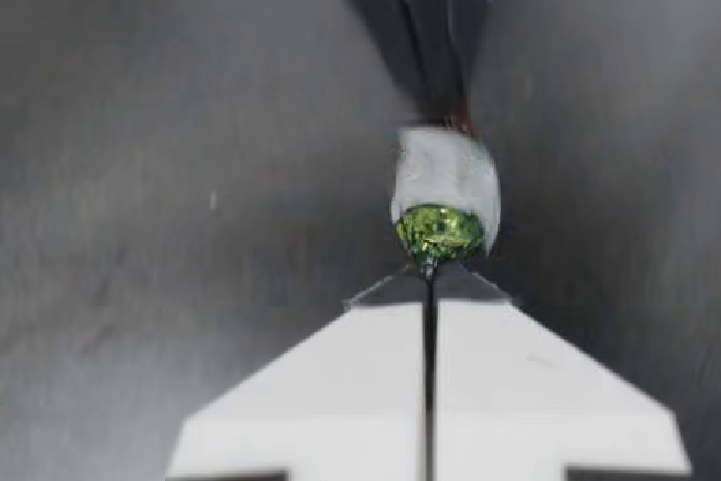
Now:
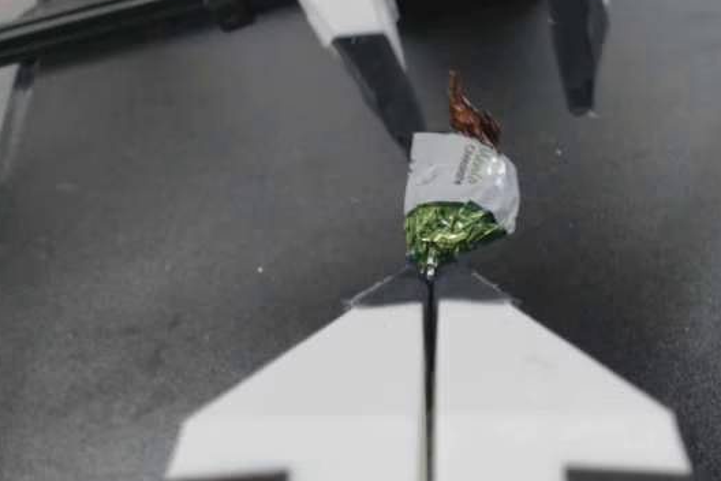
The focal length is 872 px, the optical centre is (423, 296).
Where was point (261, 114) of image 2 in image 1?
[213, 26]
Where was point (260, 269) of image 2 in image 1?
[212, 202]
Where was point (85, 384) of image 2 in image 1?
[28, 316]
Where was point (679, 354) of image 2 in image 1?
[639, 310]
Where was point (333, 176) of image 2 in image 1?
[290, 101]
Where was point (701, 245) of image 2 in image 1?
[668, 195]
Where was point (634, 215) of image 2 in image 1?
[602, 160]
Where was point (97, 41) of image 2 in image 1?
out of view
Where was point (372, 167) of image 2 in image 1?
[331, 93]
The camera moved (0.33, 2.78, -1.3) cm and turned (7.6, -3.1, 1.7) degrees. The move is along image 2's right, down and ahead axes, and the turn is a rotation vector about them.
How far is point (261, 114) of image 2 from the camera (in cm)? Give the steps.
In image 1: (213, 26)
Lens distortion: small
Corrected for the turn = (213, 26) rotated by (-7.6, 3.1, -1.7) degrees = (262, 156)
Shift in y = 156 - 114 = 42 px
Pixels from centre = 156 - 296 = -140 px
Depth = (focal length * move down - pixels from centre * move ahead) / shift = (872 * 2.78 - (-140) * (-1.3)) / 42 = (2424.16 - 182) / 42 = 2242.16 / 42 = 53.4 cm
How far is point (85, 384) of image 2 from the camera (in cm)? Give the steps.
In image 1: (28, 316)
Lens distortion: small
Corrected for the turn = (28, 316) rotated by (-7.6, 3.1, -1.7) degrees = (81, 442)
Shift in y = 442 - 384 = 58 px
Pixels from centre = 442 - 296 = 146 px
Depth = (focal length * move down - pixels from centre * move ahead) / shift = (872 * 2.78 - 146 * (-1.3)) / 58 = (2424.16 - (-189.8)) / 58 = 2613.96 / 58 = 45.1 cm
